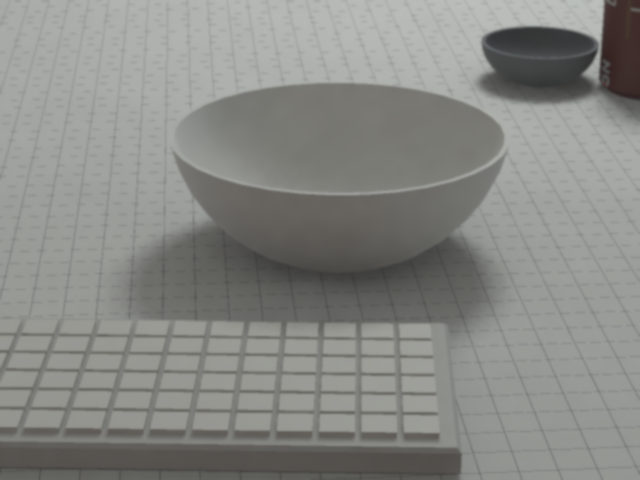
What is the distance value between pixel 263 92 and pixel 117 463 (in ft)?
1.161

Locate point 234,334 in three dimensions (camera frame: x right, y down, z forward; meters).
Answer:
(-0.043, 0.047, 0.830)

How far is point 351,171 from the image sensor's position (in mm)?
1036

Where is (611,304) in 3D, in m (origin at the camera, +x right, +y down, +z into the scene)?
(0.159, 0.035, 0.903)

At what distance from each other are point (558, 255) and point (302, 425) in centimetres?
27.5

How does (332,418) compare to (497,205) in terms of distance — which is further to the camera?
(497,205)

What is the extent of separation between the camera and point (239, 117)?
3.352 ft

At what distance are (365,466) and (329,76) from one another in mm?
594

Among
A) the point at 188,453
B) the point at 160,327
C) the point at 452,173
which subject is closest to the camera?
the point at 188,453

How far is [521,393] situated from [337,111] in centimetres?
29.5

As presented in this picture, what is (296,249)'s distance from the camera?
2.953 feet

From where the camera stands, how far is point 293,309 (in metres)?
0.896

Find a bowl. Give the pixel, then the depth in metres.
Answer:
(539, 47), 1.305 metres

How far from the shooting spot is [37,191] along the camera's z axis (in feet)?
3.469

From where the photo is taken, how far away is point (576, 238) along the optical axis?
38.90 inches

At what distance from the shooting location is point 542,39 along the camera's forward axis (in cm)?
130.6

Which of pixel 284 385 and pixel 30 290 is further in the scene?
pixel 30 290

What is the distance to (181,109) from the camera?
1209 mm
